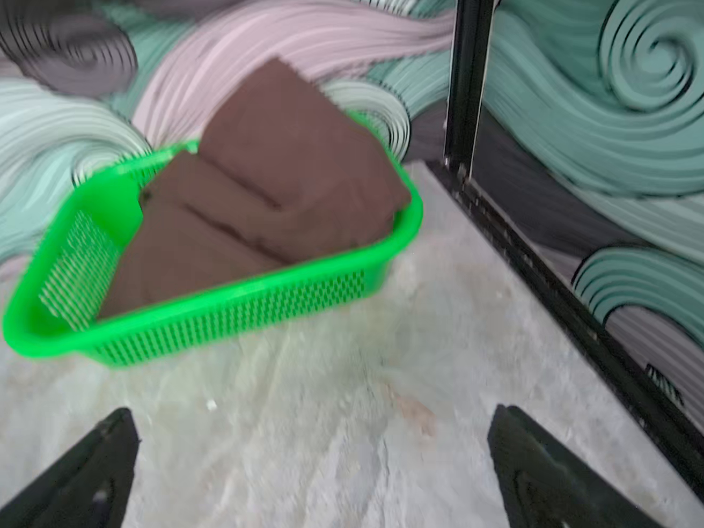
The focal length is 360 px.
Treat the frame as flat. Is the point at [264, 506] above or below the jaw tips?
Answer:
below
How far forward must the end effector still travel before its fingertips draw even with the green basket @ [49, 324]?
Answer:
192 mm
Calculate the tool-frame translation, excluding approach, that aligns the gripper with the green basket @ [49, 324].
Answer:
234 mm to the left, then 138 mm down
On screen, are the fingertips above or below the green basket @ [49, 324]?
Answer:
below
